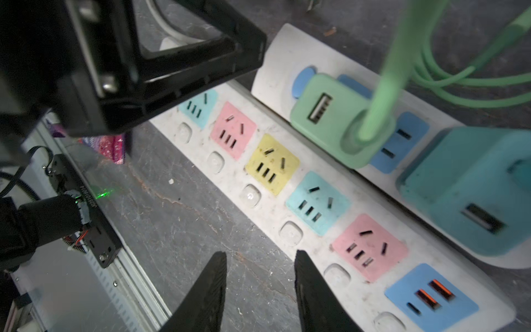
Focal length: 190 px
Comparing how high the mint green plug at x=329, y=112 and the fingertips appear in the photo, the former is higher.
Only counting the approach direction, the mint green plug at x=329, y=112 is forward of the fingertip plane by 19 mm.
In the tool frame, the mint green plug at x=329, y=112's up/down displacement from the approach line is 69 mm up.
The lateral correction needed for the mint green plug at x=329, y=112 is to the right.
